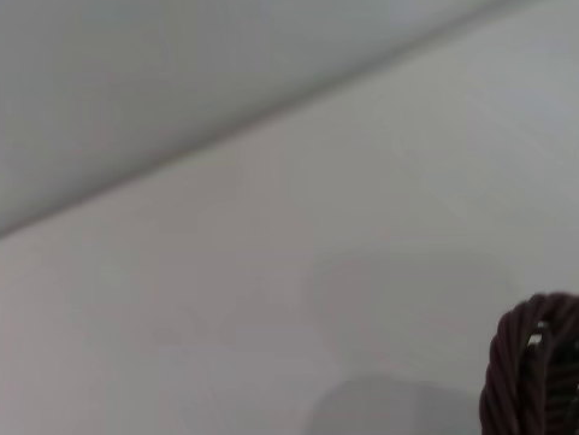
What's the camera's distance to the plain pale wall near (146, 52)? In cm, please. Round it. 35 cm
How far is the white table near (230, 317) from where the picture was taken? In cm, please. Round it. 35 cm
Depth-wise, which is further back, point (367, 25) or point (318, 315)? point (367, 25)
In this image, is point (149, 156) over 100 cm away from the camera? True or false? false
What's the depth of point (60, 82) in this frame? In cm, please. Round it. 33 cm
How far does the camera sit from point (289, 340)? In cm, please. Round it. 34 cm
Between the plain pale wall near (146, 52) and the white table near (230, 317), how far is it? In cm, please. Round it. 13 cm
the depth at point (382, 272)? In cm, please. Round it. 36 cm
